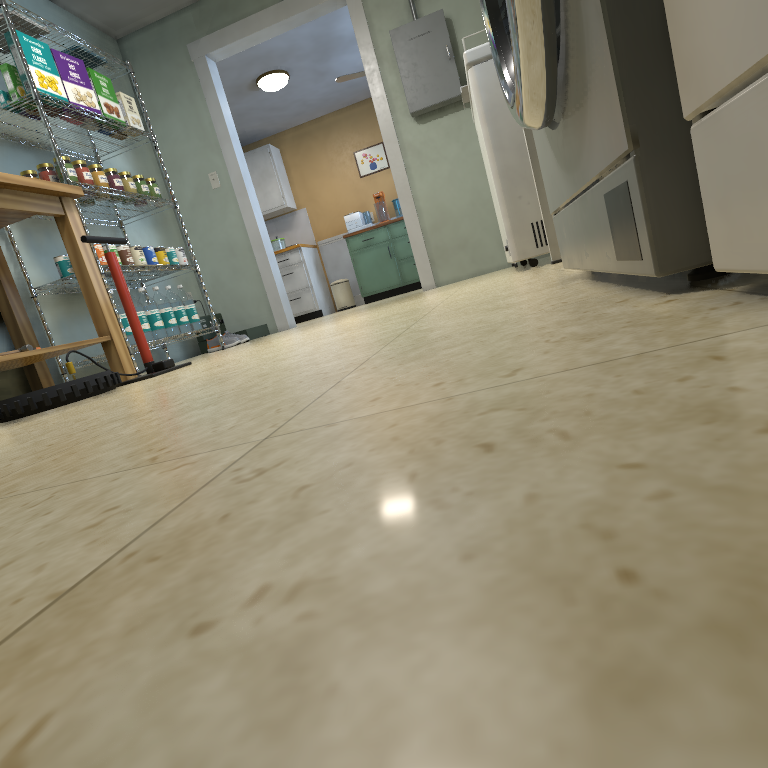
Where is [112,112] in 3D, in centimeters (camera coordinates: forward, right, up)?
(290.5, -149.7, 149.7)

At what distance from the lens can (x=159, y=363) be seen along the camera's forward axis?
2059 millimetres

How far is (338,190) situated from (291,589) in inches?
278.53

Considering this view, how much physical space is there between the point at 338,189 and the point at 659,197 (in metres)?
6.764

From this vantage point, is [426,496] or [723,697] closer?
[723,697]

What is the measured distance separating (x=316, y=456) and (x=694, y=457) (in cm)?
15.6

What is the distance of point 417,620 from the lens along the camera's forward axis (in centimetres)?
10.5

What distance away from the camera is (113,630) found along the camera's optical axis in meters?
0.136

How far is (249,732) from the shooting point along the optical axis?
88 mm

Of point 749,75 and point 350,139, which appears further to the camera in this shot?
point 350,139

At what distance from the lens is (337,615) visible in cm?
11.4

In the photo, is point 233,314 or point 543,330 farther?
point 233,314

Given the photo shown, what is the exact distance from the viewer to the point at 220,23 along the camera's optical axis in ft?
12.175

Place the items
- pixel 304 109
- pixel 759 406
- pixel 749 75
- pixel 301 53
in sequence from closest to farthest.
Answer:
1. pixel 759 406
2. pixel 749 75
3. pixel 301 53
4. pixel 304 109

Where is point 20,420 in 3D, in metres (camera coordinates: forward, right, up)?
(1.538, -1.061, -0.107)

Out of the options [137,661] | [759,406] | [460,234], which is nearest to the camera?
[137,661]

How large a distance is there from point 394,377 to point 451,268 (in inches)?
137.44

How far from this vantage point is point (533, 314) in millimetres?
555

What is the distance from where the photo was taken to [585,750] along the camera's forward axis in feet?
0.225

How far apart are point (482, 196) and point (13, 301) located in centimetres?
281.9

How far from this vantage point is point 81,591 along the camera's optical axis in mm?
167

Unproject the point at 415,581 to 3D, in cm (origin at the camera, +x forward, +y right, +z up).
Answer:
(11.9, 0.7, -4.5)

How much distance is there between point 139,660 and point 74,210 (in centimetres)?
269.5
